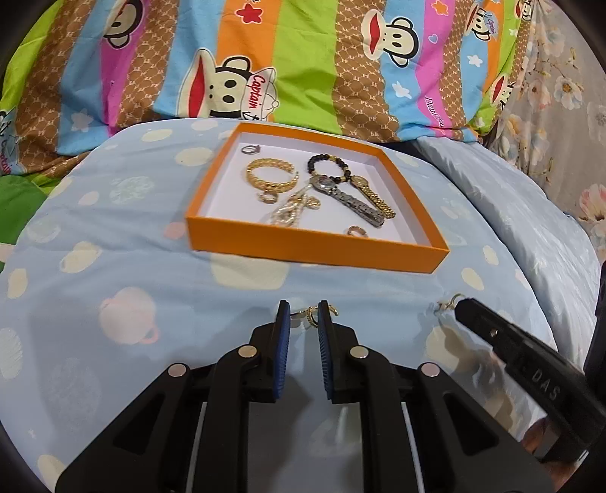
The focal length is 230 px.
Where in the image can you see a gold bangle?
(270, 176)

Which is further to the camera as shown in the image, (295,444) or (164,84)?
(164,84)

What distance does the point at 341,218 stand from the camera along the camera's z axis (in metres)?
0.218

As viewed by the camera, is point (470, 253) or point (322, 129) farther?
point (322, 129)

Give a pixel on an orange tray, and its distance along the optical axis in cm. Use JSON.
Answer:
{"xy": [314, 248], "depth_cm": 16.0}

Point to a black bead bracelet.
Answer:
[328, 167]

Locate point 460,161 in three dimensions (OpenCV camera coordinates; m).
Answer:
(0.351, -0.189, 0.406)

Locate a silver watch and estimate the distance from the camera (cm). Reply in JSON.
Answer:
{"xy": [350, 205], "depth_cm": 23.2}

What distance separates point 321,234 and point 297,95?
0.435 metres

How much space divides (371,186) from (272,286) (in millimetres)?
197

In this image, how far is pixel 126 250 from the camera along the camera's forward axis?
0.141 m

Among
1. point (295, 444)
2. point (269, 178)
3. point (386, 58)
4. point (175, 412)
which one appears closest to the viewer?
point (175, 412)

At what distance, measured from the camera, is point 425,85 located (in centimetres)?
50.7

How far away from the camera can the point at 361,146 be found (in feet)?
1.011

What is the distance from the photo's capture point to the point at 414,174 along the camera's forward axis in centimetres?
36.0

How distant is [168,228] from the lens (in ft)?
0.542

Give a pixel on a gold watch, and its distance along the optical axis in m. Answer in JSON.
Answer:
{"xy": [373, 195], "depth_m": 0.255}

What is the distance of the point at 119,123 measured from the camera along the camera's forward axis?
1.129 ft

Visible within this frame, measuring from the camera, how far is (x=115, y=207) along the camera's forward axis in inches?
6.54

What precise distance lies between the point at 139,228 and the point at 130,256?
3.0 cm

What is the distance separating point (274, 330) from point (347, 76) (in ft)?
1.825

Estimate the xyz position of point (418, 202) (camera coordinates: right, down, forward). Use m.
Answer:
(0.122, -0.046, 0.222)

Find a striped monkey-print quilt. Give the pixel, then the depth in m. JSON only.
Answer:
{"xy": [265, 57], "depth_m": 0.378}
